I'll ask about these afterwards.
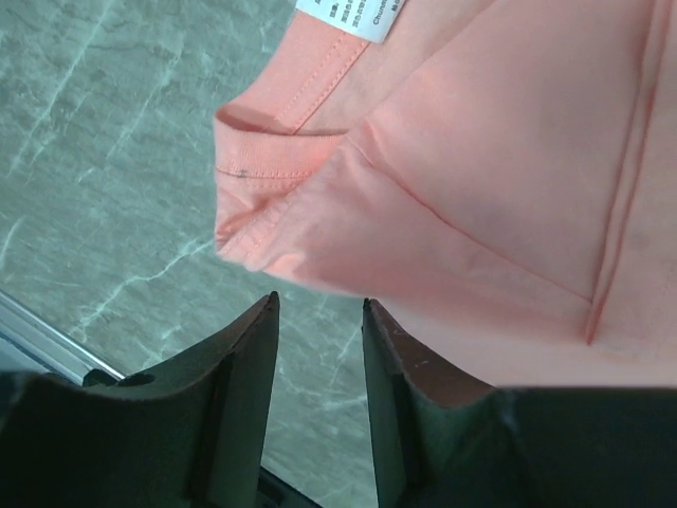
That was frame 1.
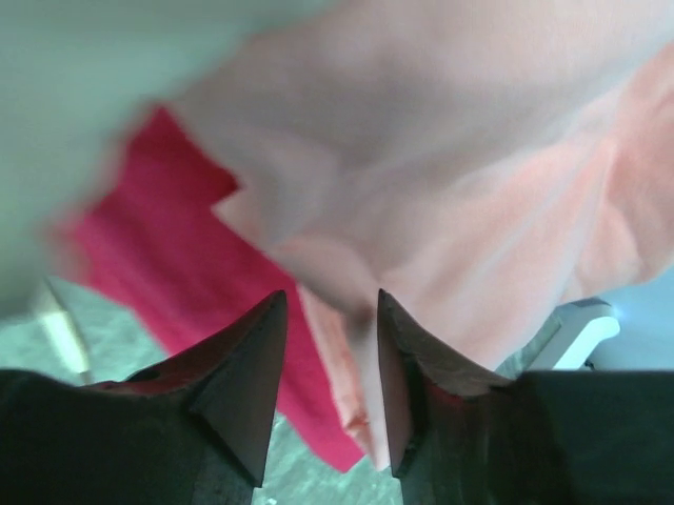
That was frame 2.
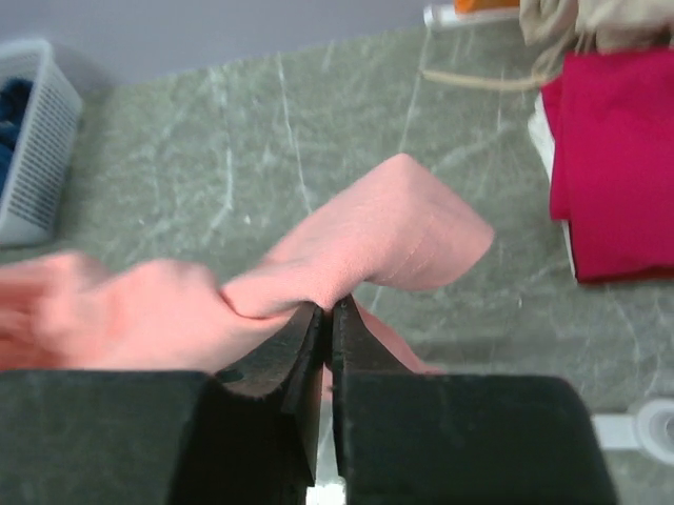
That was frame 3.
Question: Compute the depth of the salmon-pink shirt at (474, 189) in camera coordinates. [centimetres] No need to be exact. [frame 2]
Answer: The camera is 16 cm from the salmon-pink shirt at (474, 189).

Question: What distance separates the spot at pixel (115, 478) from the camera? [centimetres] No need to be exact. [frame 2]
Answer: Somewhere near 5 cm.

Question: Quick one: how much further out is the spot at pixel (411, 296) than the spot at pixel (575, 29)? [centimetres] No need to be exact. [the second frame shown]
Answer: About 5 cm further away.

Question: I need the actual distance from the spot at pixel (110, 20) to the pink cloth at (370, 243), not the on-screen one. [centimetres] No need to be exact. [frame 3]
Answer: Around 68 cm, point to point.

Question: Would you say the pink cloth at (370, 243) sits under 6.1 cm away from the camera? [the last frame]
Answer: No.

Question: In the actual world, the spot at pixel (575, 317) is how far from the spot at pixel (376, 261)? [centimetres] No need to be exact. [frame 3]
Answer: Close to 38 cm.

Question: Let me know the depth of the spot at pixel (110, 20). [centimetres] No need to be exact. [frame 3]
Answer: That's 61 cm.

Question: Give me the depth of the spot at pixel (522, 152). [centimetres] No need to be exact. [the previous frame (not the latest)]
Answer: I'd say 15 cm.

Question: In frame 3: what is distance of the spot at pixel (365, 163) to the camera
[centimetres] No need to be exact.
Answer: Depth: 56 cm.

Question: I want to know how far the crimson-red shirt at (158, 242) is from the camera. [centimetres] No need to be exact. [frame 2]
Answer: Close to 13 cm.

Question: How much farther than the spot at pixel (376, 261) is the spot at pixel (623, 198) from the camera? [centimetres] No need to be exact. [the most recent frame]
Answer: The spot at pixel (623, 198) is farther by 24 cm.

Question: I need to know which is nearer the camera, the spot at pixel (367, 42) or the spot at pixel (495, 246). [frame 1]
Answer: The spot at pixel (367, 42) is in front.

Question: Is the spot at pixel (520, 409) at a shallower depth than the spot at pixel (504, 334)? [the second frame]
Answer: Yes.

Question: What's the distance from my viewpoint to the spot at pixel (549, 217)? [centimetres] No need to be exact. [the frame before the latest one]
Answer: Its depth is about 18 cm.

